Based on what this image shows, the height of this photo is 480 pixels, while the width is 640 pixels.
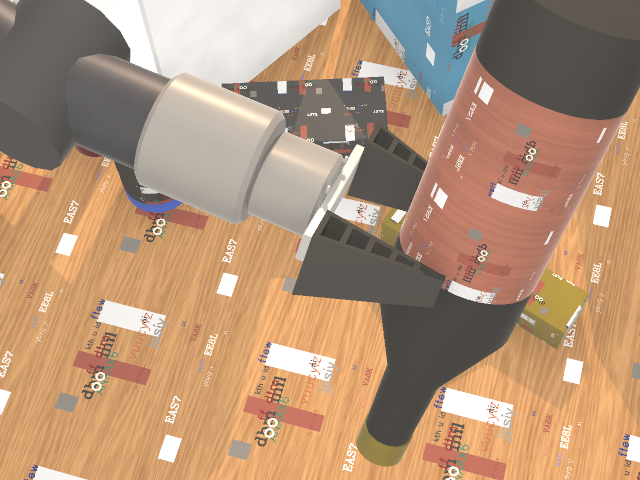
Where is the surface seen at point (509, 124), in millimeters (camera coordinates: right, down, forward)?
(84, -51, 480)

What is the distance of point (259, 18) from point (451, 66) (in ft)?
0.593

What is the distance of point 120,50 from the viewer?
58.2cm

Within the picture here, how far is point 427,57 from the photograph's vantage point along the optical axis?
98.3cm

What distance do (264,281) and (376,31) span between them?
0.290 m

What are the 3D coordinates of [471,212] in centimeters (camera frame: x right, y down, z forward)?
(7.1, -1.3, 50.7)

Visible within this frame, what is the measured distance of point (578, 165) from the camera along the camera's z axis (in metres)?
0.490

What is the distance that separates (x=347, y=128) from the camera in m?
0.929

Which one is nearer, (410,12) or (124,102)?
(124,102)

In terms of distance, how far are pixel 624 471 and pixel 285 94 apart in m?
0.425

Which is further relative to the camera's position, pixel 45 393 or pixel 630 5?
pixel 45 393

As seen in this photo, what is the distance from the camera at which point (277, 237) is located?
0.965 meters

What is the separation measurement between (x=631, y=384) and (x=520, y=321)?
0.104 meters

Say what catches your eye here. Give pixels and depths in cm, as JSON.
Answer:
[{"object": "bottle", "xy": [501, 191], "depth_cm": 49.6}]

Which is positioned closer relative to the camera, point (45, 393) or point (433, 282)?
point (433, 282)

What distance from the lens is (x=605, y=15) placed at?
18.29 inches

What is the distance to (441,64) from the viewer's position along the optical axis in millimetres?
960

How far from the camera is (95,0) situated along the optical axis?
42.63 inches
